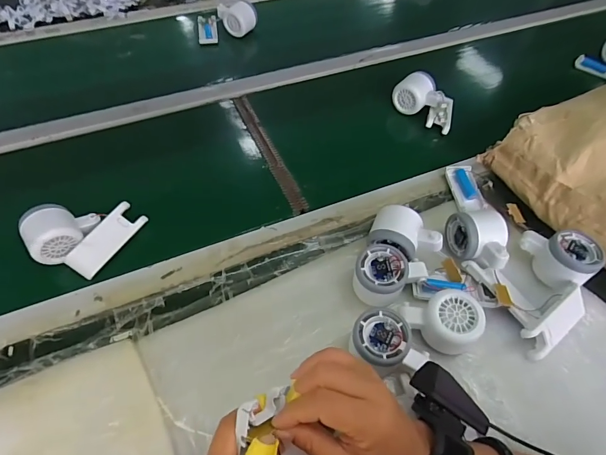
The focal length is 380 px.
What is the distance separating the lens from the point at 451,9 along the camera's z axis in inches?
41.29

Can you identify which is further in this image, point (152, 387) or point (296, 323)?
point (296, 323)

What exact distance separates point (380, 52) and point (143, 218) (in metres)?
0.568

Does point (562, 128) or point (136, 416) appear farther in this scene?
point (562, 128)

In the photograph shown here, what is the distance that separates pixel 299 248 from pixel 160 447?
0.258 metres

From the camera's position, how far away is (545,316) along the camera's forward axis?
40.5 cm

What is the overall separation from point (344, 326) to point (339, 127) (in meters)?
0.478

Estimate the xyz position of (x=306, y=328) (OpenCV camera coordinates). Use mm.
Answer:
(5, 117, 433)

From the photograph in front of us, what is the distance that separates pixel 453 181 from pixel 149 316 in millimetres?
450

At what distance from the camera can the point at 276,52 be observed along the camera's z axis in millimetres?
853

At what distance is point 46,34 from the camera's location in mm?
801

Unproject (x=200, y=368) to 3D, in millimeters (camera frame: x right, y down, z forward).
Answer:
(-108, 148, 395)

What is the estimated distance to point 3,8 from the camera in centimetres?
80.8

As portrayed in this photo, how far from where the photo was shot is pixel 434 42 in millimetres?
769

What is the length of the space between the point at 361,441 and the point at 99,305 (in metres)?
0.338

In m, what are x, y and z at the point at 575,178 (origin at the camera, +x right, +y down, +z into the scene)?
(0.354, -0.063, 0.488)

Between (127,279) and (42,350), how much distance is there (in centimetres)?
11.1

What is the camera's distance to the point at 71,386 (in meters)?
0.375

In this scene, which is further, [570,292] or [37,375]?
[570,292]

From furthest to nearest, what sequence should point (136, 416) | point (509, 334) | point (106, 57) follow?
point (106, 57)
point (509, 334)
point (136, 416)

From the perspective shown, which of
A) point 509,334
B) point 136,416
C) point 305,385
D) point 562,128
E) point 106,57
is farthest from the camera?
point 106,57

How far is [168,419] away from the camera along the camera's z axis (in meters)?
0.365

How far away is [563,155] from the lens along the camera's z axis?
505 mm
